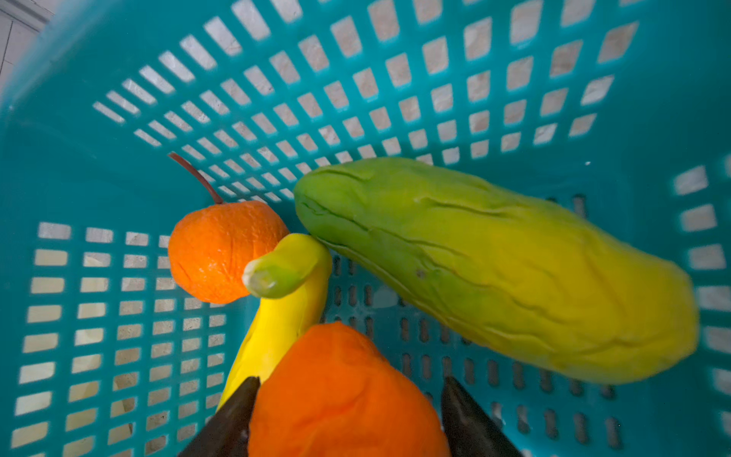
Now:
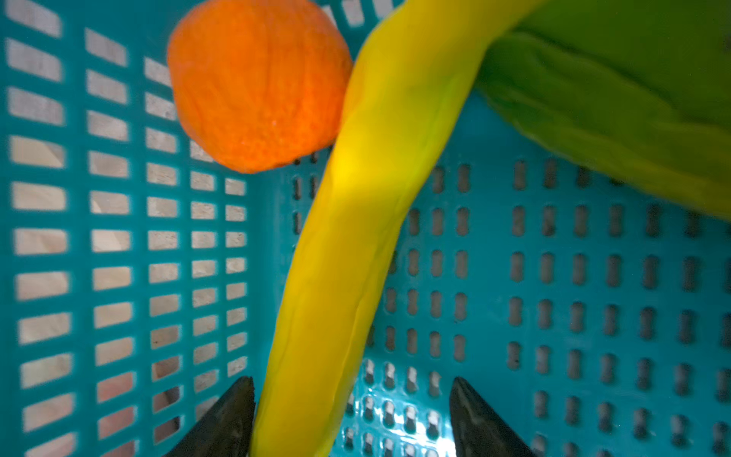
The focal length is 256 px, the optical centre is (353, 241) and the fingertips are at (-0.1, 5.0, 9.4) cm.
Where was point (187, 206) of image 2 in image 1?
[180, 322]
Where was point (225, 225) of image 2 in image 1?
[208, 331]
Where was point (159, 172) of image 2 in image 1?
[163, 304]
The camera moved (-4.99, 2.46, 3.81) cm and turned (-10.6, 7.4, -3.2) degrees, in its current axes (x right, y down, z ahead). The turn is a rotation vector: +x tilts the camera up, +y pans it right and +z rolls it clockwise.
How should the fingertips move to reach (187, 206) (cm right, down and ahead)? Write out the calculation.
Match in image 1: (180, 322)
Lens distortion: small, but non-square pixels can throw off triangulation
Depth by eye ≈ 10.0 cm
Right of the camera = (x − centre x) × depth / focal length = (187 − 353) × 10.0 / 256 = -6.5 cm
Down from the camera = (y − centre y) × depth / focal length = (206 − 241) × 10.0 / 256 = -1.4 cm
From the fingertips = (right, down, depth) − fingertips = (-6.5, -1.4, 10.0) − (-0.1, 5.0, 9.4) = (-6.4, -6.4, 0.6) cm
Between the fingers? no
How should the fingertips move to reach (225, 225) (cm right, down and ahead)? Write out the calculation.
Match in image 1: (208, 331)
Lens distortion: small, but non-square pixels can throw off triangulation
Depth by eye ≈ 11.3 cm
Right of the camera = (x − centre x) × depth / focal length = (225 − 353) × 11.3 / 256 = -5.7 cm
Down from the camera = (y − centre y) × depth / focal length = (225 − 241) × 11.3 / 256 = -0.7 cm
From the fingertips = (right, down, depth) − fingertips = (-5.7, -0.7, 11.3) − (-0.1, 5.0, 9.4) = (-5.6, -5.7, 1.9) cm
Between the fingers? no
